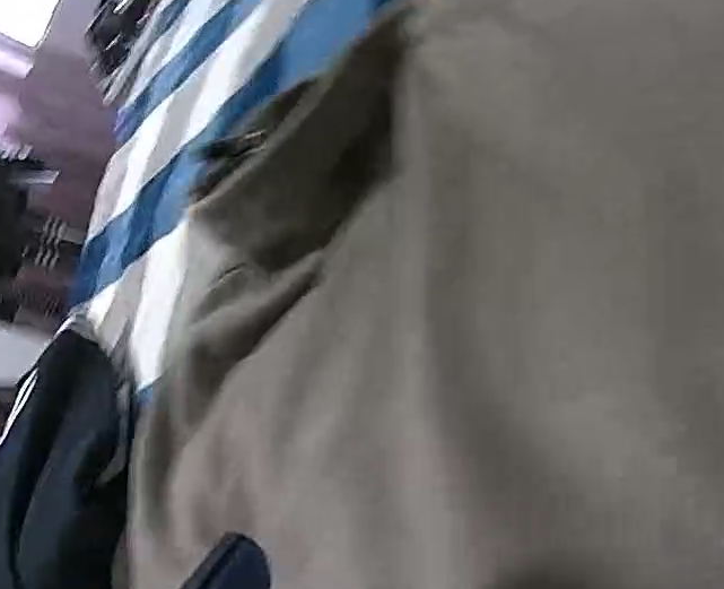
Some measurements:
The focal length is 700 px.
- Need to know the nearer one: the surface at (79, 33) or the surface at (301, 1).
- the surface at (301, 1)
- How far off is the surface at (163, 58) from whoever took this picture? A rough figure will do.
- 1279 millimeters
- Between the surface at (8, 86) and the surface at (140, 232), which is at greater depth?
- the surface at (8, 86)
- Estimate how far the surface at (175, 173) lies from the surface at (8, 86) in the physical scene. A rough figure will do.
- 3707 millimeters
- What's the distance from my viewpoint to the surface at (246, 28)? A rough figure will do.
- 850 millimeters
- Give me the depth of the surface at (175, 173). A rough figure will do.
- 864 millimeters
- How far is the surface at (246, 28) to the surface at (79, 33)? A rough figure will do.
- 3512 millimeters
